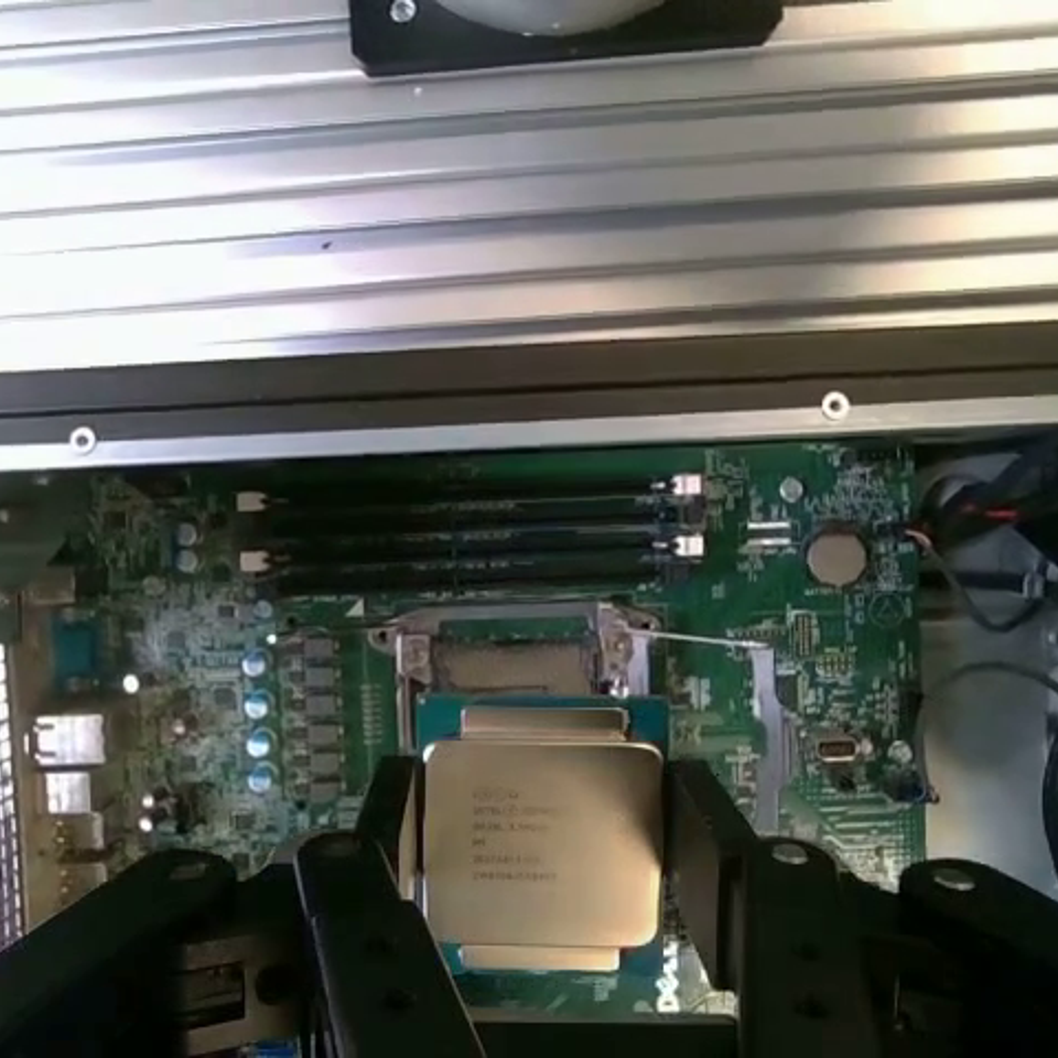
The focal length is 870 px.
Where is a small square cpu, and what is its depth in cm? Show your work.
Pixel: (541, 838)
Opposite edges: (539, 968), (544, 699)
Apparent span = sqrt((544 - 539)^2 + (968 - 699)^2) = 269 px
Real span: about 4.2 cm
Distance = focal length * real span / apparent span = 870 * 4.2 / 269 = 13.6 cm
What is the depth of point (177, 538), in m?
0.310
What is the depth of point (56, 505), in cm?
25.6
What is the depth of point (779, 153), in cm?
32.5
